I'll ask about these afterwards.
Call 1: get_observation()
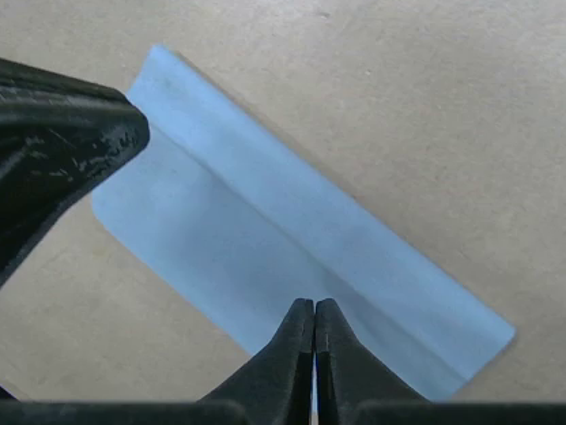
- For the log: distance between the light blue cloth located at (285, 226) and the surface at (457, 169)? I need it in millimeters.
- approximately 56mm
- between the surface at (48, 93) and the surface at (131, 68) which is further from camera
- the surface at (131, 68)
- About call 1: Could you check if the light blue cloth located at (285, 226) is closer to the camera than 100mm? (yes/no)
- no
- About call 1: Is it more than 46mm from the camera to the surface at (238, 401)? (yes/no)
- yes
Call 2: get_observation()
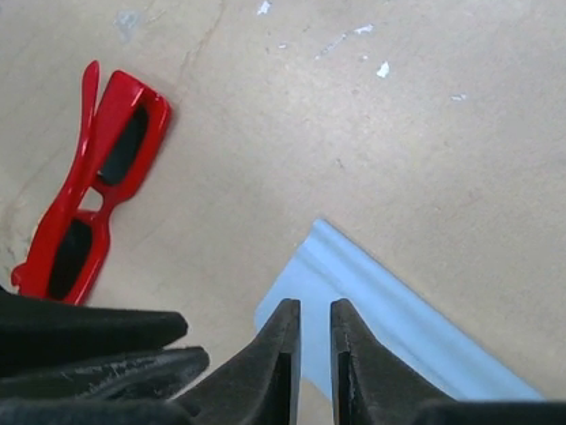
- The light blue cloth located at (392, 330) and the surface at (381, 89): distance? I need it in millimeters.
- approximately 111mm
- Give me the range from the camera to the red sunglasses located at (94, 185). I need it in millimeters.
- approximately 307mm
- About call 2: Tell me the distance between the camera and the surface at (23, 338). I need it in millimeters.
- approximately 146mm
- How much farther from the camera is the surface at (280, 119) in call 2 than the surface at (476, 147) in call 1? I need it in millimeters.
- 122mm
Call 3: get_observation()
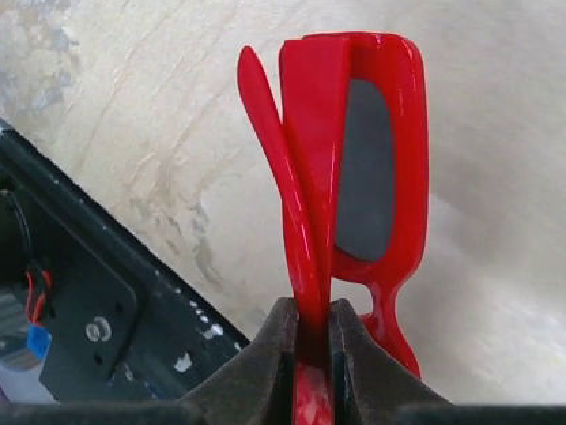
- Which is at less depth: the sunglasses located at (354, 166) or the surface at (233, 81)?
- the sunglasses located at (354, 166)
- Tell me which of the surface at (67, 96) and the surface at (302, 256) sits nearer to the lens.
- the surface at (302, 256)
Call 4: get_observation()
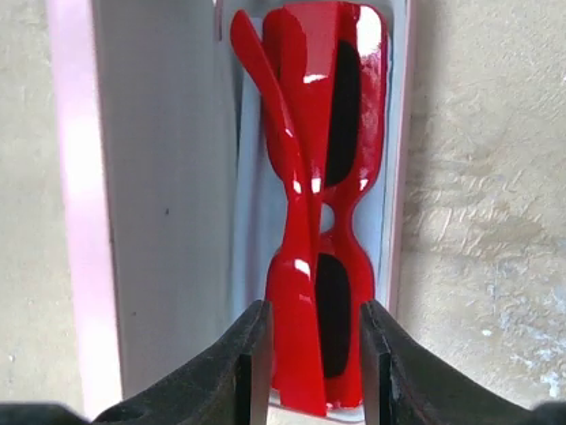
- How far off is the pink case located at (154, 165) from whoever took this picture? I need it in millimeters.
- approximately 165mm
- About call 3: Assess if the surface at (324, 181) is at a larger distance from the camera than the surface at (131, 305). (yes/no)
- no
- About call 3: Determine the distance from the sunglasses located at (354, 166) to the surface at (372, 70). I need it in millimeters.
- approximately 26mm
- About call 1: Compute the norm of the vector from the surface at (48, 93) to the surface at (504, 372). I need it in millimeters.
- approximately 140mm
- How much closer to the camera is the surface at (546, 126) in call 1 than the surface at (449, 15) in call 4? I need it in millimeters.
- 35mm
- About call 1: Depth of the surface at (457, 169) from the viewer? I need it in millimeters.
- approximately 149mm
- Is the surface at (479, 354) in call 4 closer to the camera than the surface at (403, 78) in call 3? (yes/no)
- no
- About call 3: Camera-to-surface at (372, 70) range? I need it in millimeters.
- approximately 141mm
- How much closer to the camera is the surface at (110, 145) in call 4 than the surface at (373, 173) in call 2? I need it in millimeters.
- 107mm
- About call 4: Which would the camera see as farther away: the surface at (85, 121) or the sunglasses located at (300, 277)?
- the sunglasses located at (300, 277)
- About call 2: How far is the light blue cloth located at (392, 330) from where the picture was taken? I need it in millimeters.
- approximately 240mm
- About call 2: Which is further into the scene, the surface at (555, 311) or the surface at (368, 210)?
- the surface at (368, 210)
